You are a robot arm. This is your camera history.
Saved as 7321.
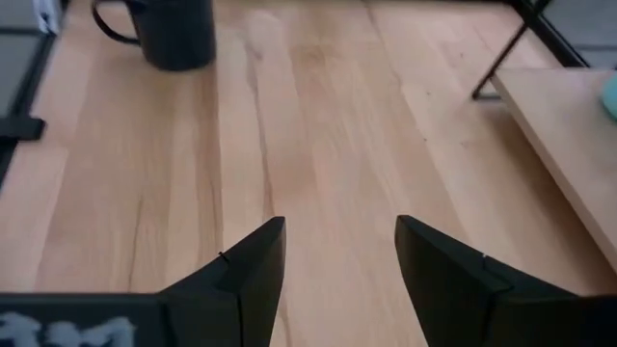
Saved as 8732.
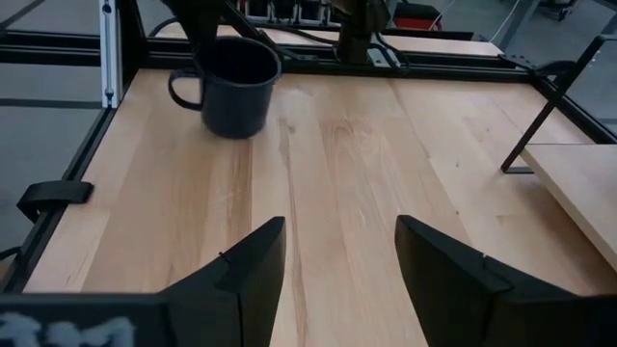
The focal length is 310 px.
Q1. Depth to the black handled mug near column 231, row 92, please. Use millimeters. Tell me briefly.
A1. Estimated at 346 millimeters.

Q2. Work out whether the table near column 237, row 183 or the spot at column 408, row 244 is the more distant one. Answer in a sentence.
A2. That's the table near column 237, row 183.

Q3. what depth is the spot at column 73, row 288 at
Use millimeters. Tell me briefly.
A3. Roughly 258 millimeters.

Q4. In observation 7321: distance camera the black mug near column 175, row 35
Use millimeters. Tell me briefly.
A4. Maybe 326 millimeters.

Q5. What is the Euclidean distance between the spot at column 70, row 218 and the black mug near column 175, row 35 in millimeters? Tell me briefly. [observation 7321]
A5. approx 205 millimeters

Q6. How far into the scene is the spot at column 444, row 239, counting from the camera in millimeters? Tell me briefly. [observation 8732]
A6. Somewhere near 83 millimeters.

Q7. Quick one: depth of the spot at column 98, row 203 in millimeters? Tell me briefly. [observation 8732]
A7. Roughly 317 millimeters from the viewpoint.

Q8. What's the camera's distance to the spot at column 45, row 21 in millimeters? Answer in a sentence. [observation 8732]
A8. That's 2330 millimeters.

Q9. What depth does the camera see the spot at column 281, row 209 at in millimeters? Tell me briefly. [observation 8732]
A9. Around 337 millimeters.

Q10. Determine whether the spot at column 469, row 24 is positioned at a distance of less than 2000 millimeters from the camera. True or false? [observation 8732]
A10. False

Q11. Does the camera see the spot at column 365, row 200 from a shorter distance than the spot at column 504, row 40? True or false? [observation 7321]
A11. True

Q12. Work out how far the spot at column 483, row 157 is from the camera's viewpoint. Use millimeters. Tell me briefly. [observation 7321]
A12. Around 367 millimeters.

